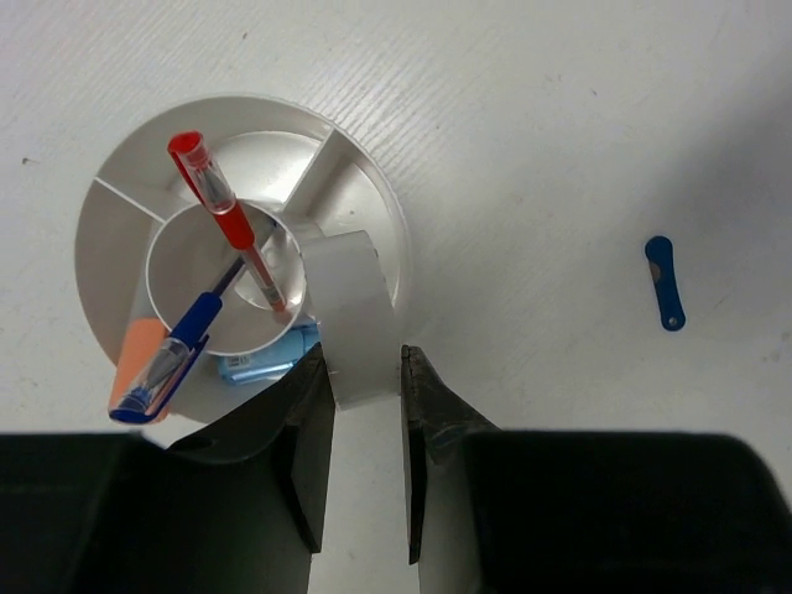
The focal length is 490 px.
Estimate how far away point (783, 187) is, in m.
0.305
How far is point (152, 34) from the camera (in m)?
0.282
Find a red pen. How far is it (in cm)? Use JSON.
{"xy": [199, 170], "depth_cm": 15.0}
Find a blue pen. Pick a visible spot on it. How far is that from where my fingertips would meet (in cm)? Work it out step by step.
Where the fingertips would meet: pixel (369, 356), depth ≈ 14.9 cm
Blue pen: pixel (155, 384), depth ≈ 16.3 cm
Ahead = object depth - fingertip depth = 16.3 - 14.9 = 1.4 cm
Right of the fingertips ≈ -7.3 cm
Down from the fingertips ≈ 1.1 cm
Distance = √(ahead² + right² + down²) = √(1.4² + (-7.3)² + 1.1²) = 7.5 cm
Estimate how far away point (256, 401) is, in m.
0.096
